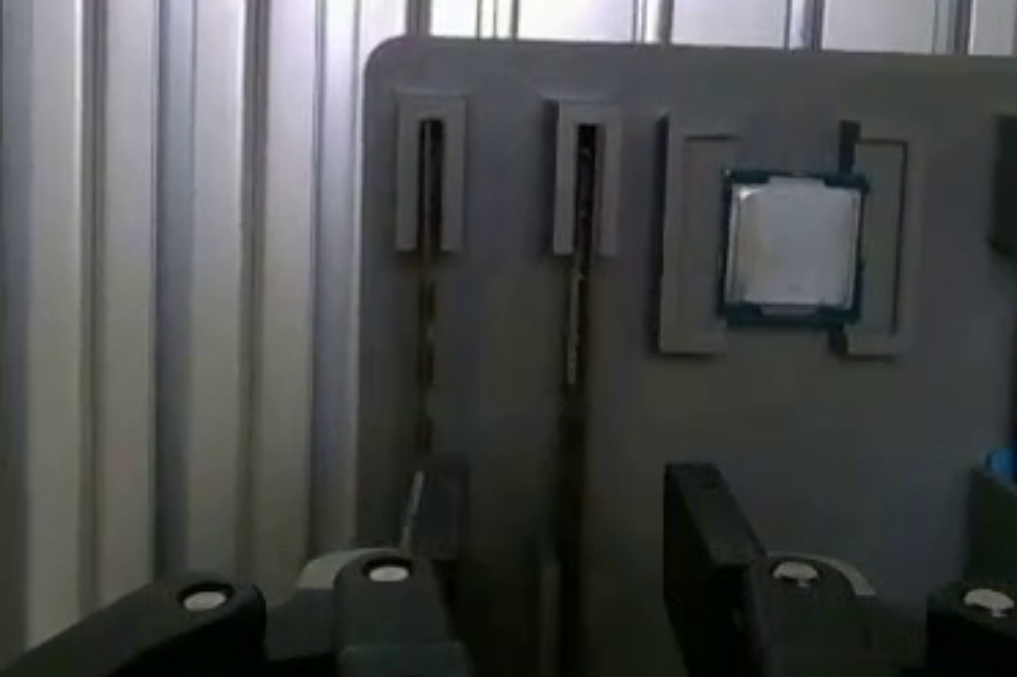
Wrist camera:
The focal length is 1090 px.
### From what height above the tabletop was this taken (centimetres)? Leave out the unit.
27.4

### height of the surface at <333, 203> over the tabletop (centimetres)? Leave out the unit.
0.0

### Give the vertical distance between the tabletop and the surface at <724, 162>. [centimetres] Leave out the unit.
1.6

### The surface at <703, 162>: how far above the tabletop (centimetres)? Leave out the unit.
1.5

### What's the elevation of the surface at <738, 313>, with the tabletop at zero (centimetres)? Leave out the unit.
1.6

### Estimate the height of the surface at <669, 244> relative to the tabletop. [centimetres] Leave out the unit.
1.6

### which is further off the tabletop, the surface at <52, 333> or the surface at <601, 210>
surface at <601, 210>

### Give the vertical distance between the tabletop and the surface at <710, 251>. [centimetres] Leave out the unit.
1.6

